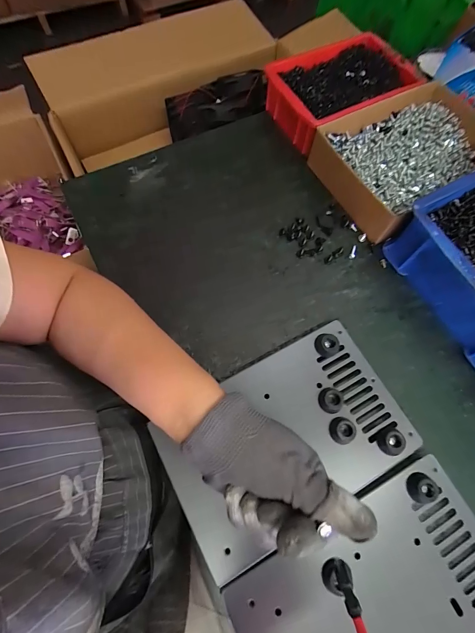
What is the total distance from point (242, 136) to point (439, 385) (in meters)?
0.427

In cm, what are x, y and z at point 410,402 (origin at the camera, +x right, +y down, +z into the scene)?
(18.5, 9.2, 33.1)

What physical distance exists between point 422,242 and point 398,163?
168 millimetres

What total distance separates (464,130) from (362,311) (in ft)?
1.037

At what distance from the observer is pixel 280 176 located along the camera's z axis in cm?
43.7

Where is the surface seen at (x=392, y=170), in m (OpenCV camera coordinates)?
(0.214, -0.201, 0.426)

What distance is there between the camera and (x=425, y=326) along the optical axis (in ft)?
1.192

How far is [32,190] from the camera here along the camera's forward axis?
76.2cm

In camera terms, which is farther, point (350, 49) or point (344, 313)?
point (350, 49)

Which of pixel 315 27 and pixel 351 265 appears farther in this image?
pixel 315 27

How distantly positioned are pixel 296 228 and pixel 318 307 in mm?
110

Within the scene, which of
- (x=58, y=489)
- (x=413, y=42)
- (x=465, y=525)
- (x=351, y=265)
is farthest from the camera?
(x=413, y=42)

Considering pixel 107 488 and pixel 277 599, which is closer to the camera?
pixel 277 599

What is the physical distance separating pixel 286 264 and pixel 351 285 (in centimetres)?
8.3

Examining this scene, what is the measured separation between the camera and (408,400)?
0.332 metres

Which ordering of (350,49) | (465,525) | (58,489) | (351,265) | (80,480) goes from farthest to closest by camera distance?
(350,49), (351,265), (465,525), (80,480), (58,489)

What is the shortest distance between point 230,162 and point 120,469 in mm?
415

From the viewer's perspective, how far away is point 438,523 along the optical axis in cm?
28.2

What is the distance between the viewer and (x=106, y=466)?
0.312 metres

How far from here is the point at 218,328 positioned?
14.02 inches

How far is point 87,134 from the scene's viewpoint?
72.7cm

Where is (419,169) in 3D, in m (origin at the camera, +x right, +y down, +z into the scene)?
(0.250, -0.202, 0.425)

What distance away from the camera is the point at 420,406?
33.0cm
